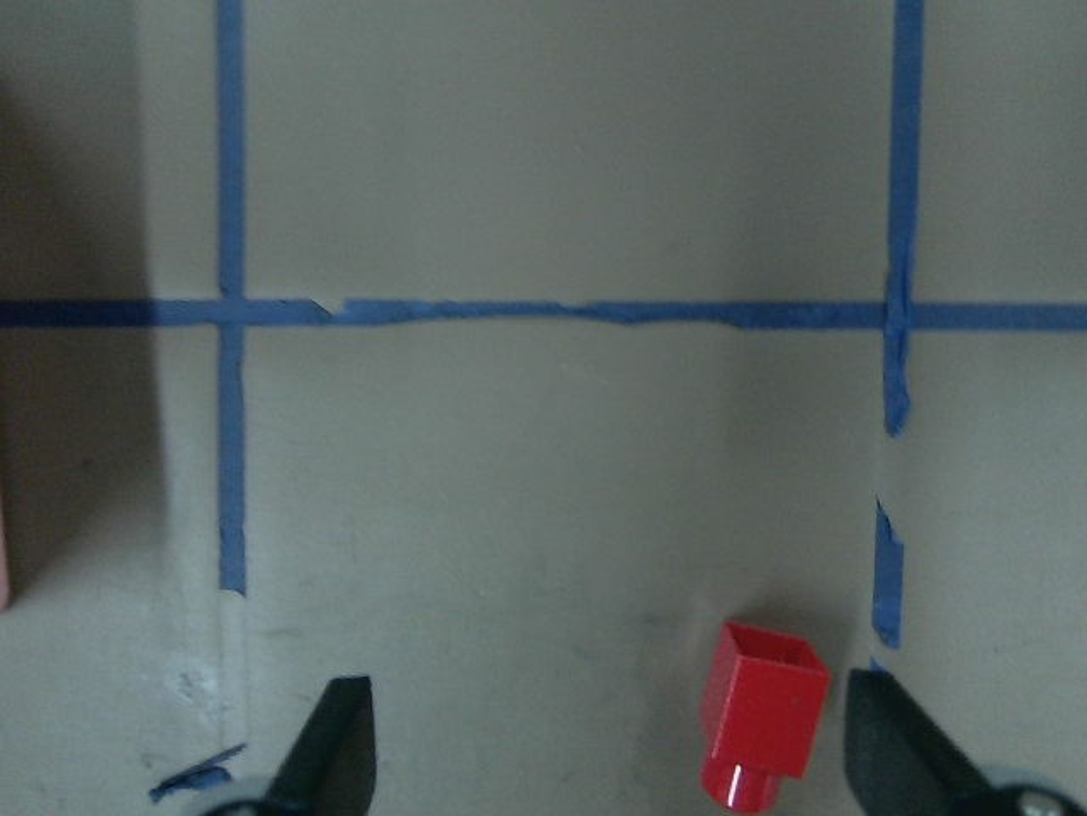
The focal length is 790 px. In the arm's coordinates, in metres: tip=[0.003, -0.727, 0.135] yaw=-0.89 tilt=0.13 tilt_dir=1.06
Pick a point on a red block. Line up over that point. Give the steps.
Red block: at (768, 687)
Where the gripper would land: (598, 570)
Offset right in the picture ≈ 0.054 m
Offset up in the picture ≈ -0.032 m
Picture right, in the arm's axes = (cos(yaw), sin(yaw)) = (cos(-0.89), sin(-0.89)) = (0.629, -0.777)
Picture up, in the arm's axes = (-sin(yaw), cos(yaw)) = (0.777, 0.629)
Move = offset right × picture right + offset up × picture up = 0.054 × (0.629, -0.777) + (-0.032) × (0.777, 0.629) = (0.009, -0.062) m
New position = tip + move = (0.003, -0.727) + (0.009, -0.062) = (0.012, -0.789) m
Length of the move = √(0.009² + (-0.062)²) = 0.063 m
Lined up before the move (within 0.02 m)? 0.063 ≥ 0.02, so no
